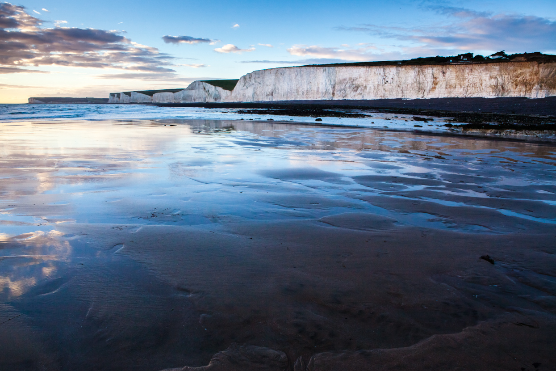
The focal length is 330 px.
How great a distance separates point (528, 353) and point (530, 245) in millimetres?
1572

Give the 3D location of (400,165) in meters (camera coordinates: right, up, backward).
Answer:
(2.45, 0.41, -6.58)

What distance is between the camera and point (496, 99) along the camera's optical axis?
3947cm

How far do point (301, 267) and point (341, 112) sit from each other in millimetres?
28825

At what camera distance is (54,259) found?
2455 mm

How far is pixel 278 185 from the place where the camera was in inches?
189

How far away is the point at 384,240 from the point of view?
2957 millimetres

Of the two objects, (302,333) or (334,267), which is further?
(334,267)

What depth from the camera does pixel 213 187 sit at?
4.59 m

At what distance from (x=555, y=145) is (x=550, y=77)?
36.9 meters

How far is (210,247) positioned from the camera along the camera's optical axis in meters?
2.77

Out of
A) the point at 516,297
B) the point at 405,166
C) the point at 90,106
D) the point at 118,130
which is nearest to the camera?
the point at 516,297

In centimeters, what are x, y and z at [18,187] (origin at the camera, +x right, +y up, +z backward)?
(-338, -3, -429)

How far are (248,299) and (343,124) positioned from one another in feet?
55.3

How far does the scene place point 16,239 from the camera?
2.77 m

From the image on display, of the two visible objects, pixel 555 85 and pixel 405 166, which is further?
pixel 555 85

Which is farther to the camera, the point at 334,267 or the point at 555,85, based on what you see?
the point at 555,85

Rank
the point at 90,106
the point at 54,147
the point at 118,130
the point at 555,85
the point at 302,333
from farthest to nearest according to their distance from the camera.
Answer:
the point at 90,106, the point at 555,85, the point at 118,130, the point at 54,147, the point at 302,333

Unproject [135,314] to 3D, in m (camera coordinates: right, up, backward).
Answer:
(-0.83, -0.74, -1.91)

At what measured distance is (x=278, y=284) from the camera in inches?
88.6

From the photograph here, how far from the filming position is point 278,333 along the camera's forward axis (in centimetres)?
179

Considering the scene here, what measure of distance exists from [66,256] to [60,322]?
845 millimetres

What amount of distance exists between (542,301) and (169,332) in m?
2.26
